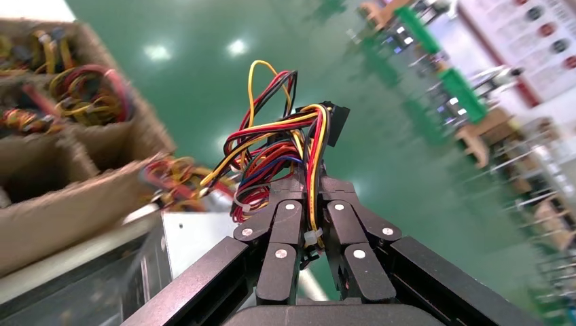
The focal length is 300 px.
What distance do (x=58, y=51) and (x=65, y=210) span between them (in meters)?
0.23

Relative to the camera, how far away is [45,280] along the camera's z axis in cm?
36.7

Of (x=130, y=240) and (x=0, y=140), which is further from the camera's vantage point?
(x=130, y=240)

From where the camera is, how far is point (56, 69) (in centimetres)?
40.6

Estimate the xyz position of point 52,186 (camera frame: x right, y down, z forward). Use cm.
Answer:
(-35.3, 3.0, 43.6)

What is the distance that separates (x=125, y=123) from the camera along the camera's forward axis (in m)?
0.43

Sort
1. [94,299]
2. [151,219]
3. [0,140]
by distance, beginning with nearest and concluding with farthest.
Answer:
[0,140], [94,299], [151,219]

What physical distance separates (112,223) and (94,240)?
0.105 ft

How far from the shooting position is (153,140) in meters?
0.44

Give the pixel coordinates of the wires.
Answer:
(278, 150)

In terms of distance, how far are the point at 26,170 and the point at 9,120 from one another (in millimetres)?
90

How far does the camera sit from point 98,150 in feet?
1.41

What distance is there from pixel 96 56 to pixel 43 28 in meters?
0.07

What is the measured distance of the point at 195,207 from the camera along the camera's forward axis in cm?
42.0

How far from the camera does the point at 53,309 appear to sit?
14.39 inches

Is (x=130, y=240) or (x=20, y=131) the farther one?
(x=130, y=240)

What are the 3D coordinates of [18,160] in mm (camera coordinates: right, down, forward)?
(-330, -7, 356)

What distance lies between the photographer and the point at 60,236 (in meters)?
0.37
